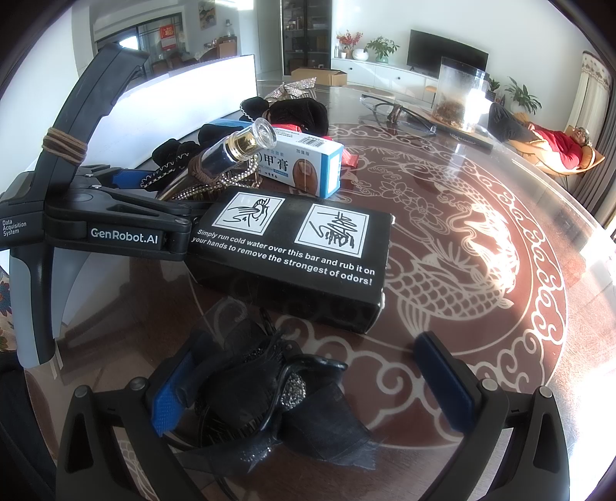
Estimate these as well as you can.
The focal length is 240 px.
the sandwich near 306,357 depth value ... not in this picture
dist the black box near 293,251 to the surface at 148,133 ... 0.236 m
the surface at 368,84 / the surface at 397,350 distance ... 2.792 m
